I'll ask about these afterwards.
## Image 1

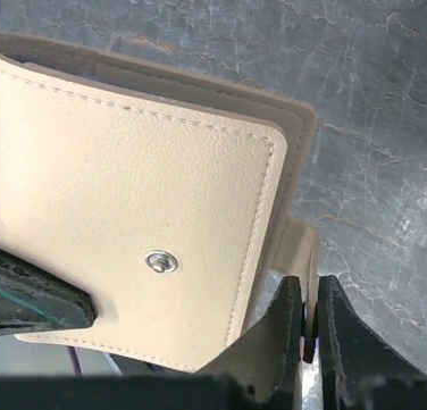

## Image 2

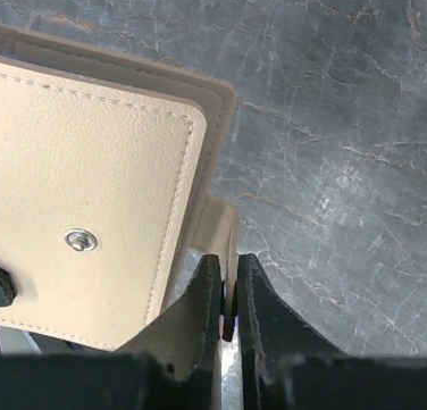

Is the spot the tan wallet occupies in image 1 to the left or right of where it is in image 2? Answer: right
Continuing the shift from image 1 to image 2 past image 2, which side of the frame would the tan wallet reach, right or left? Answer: left
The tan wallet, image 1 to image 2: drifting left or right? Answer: left
